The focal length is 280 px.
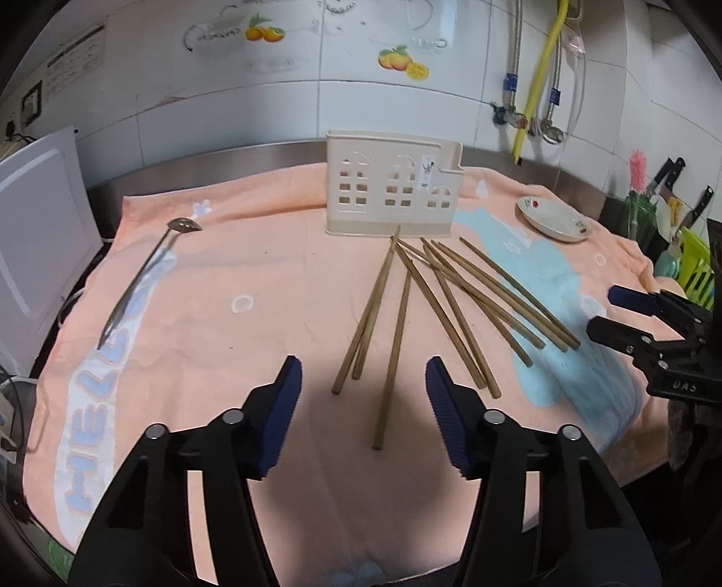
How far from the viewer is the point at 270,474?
14.9 centimetres

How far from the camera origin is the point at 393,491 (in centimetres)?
14.7

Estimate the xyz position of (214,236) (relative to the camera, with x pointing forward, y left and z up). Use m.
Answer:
(0.365, 0.222, 0.082)

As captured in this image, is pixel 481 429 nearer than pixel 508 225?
Yes

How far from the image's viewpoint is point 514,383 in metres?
0.217

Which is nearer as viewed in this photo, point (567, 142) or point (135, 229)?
point (135, 229)

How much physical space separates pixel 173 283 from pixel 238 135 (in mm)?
280

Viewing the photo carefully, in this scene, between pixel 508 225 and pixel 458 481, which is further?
pixel 508 225

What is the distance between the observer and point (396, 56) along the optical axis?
356 mm

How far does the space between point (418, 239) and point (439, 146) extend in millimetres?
139

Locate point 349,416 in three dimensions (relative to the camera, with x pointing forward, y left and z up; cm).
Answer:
(19.1, 1.0, -9.2)

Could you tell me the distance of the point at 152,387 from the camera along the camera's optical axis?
18.1 centimetres

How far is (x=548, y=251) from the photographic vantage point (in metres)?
0.416

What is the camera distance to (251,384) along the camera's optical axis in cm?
20.2

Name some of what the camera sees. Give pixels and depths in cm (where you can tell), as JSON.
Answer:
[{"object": "metal slotted spoon", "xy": [137, 279], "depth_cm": 26.8}, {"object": "green rack", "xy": [690, 267]}, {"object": "beige utensil holder", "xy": [391, 190], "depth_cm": 35.2}, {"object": "orange towel", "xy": [253, 280], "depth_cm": 30.0}]

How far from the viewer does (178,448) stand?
0.061 metres

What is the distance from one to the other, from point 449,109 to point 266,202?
0.393m

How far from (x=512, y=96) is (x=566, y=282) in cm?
39.6
